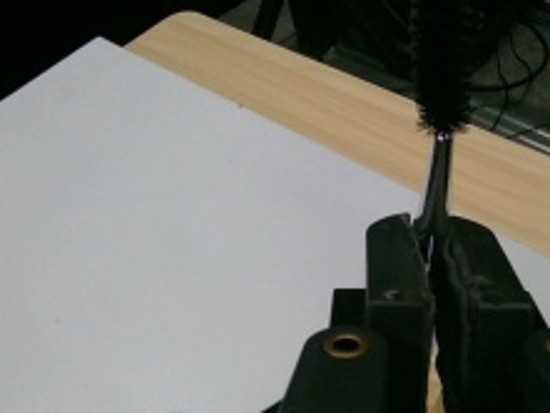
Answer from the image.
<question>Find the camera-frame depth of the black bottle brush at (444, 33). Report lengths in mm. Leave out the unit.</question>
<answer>87</answer>
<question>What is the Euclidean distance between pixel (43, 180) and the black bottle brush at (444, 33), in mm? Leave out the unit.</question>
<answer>430</answer>
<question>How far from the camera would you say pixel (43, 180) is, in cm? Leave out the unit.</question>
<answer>46.4</answer>
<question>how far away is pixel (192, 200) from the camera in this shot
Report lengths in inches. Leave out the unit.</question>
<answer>16.3</answer>
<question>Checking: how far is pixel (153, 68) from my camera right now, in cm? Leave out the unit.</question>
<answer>52.6</answer>
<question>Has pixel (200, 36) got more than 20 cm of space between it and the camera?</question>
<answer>Yep.</answer>
